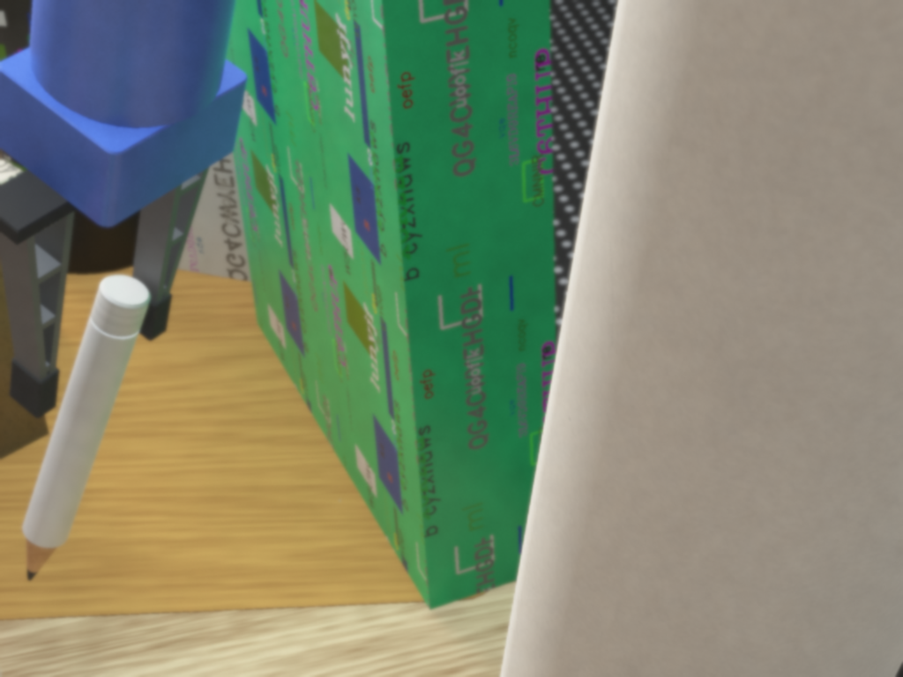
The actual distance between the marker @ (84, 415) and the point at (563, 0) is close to 238.9 centimetres.
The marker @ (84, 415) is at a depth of 61.8 centimetres.
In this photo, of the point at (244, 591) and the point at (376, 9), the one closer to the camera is the point at (376, 9).
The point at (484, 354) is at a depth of 61.3 centimetres.
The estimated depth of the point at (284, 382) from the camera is 79.9 centimetres.
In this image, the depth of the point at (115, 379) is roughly 61.2 centimetres.
